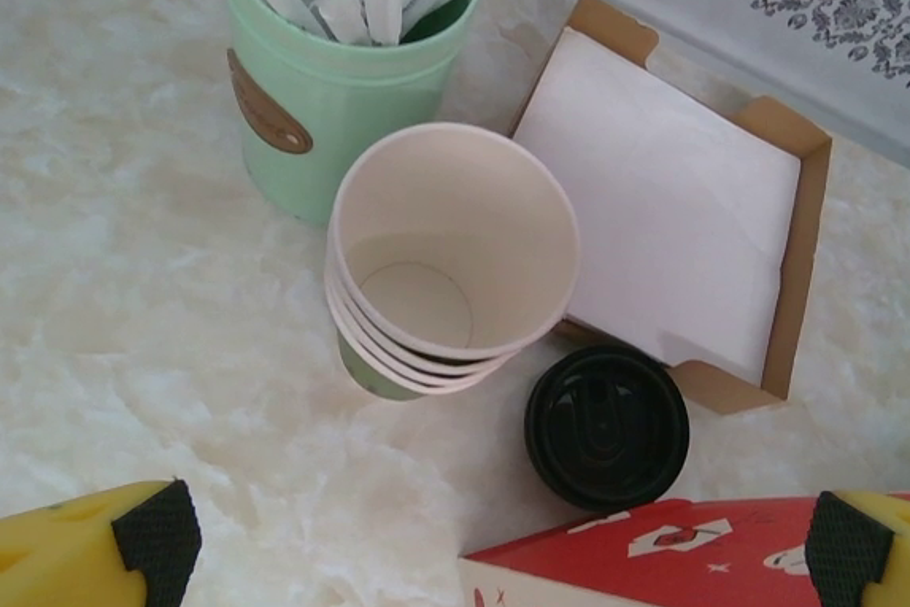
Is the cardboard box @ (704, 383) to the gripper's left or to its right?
right
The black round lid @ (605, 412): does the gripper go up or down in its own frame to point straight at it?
down
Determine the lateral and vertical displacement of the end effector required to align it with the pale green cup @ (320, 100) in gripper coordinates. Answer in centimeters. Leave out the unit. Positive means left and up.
[7.6, 2.9]
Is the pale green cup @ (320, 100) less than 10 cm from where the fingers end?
no
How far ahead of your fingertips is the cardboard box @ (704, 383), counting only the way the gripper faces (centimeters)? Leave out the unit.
24.0
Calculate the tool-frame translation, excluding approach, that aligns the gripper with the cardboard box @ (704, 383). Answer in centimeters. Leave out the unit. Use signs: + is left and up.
[-12.0, -14.1]
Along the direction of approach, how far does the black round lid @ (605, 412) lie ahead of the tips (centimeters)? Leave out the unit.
22.0
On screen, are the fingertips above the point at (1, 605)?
yes
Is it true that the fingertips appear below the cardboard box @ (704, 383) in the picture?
yes
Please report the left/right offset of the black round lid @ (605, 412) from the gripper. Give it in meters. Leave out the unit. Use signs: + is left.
-0.059
